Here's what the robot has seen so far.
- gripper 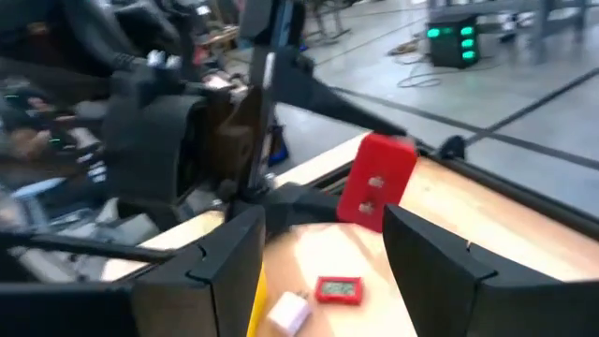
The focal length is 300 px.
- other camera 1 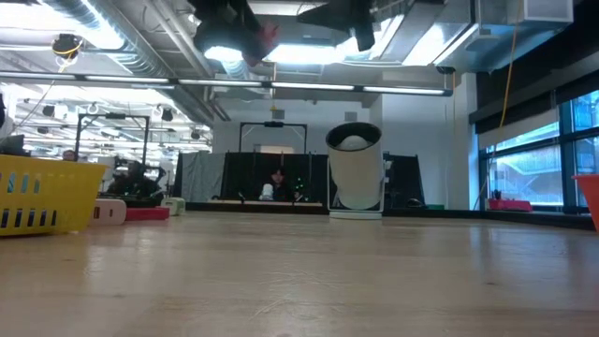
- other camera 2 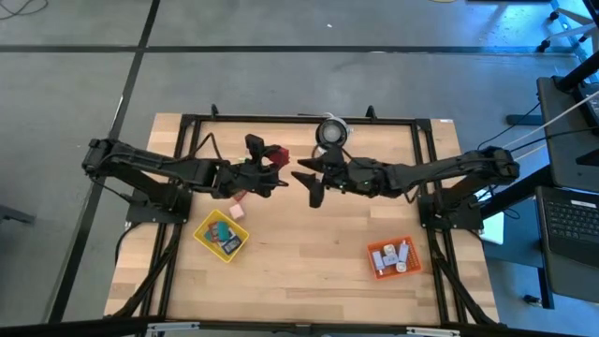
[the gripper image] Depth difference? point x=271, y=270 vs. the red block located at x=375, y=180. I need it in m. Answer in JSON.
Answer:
{"value_m": 0.36}
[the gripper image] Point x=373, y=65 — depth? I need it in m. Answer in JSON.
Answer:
{"value_m": 4.11}
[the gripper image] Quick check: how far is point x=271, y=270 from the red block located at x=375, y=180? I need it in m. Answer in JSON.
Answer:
{"value_m": 0.40}
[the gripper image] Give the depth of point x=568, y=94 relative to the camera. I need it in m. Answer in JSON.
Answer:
{"value_m": 2.13}
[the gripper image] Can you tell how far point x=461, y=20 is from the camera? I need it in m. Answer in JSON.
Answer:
{"value_m": 2.92}
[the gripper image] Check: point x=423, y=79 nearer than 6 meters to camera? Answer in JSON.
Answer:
{"value": true}
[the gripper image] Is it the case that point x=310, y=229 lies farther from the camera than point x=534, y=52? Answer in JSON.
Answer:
{"value": false}
